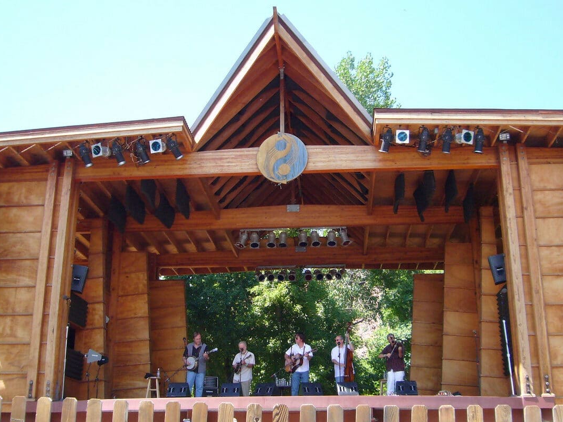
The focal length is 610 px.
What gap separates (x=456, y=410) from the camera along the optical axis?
7.12m

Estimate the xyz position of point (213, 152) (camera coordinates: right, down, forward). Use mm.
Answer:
(-978, -838, 8743)

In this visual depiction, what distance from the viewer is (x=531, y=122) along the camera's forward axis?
26.2 feet

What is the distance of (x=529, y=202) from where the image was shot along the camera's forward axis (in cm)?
819

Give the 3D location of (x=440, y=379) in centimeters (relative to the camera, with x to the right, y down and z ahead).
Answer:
(321, 340, 1226)

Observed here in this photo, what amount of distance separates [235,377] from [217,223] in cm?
297

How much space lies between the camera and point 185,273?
1625cm

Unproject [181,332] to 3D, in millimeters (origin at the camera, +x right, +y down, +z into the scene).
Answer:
(-2120, 2584, 12931)

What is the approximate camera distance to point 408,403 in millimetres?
7031

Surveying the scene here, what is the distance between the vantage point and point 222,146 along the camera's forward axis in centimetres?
1042

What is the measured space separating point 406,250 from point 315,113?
4.90 meters

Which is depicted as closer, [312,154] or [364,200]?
[312,154]

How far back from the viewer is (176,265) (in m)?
14.7

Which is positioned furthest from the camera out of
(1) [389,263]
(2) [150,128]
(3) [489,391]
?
(1) [389,263]

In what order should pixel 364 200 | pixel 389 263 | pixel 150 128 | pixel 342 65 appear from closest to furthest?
pixel 150 128
pixel 364 200
pixel 389 263
pixel 342 65

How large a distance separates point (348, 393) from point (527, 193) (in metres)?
3.94

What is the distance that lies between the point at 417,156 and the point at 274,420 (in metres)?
4.78

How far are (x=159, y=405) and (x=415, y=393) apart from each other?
4.59 metres

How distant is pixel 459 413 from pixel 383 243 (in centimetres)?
715

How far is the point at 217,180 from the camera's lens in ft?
36.6

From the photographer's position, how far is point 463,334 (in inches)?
454

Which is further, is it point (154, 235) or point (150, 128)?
point (154, 235)

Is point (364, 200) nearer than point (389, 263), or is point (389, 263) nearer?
point (364, 200)
